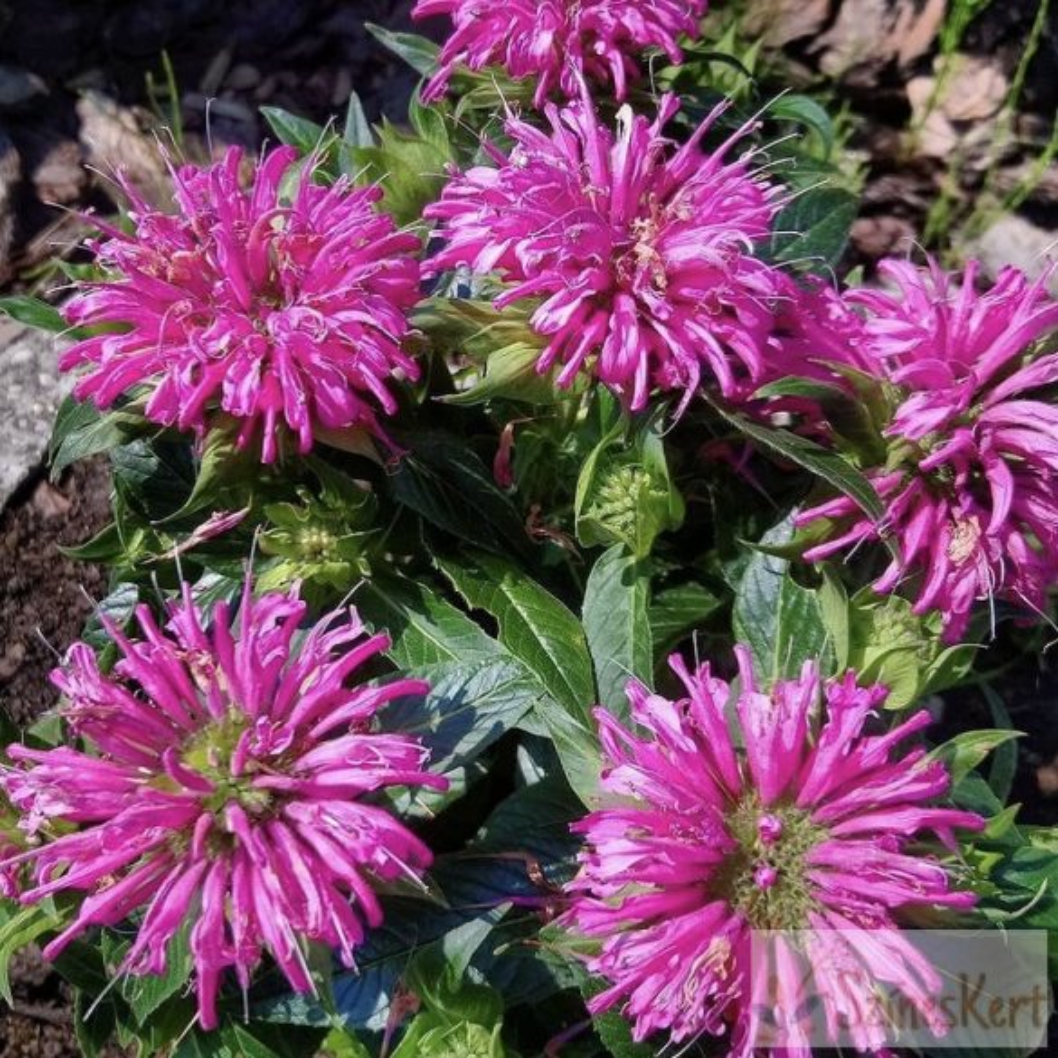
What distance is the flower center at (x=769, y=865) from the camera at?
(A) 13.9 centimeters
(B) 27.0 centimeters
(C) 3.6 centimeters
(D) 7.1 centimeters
(B) 27.0 centimeters
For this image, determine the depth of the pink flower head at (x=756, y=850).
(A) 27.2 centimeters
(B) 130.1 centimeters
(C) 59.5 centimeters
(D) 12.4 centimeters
(A) 27.2 centimeters
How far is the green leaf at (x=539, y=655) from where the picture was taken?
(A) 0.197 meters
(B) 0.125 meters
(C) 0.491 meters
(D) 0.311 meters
(D) 0.311 meters
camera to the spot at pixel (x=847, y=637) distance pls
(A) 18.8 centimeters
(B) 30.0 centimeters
(B) 30.0 centimeters
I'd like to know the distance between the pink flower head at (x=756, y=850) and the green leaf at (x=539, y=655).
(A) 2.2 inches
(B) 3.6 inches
(A) 2.2 inches
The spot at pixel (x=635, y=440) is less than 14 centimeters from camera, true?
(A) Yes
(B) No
(B) No
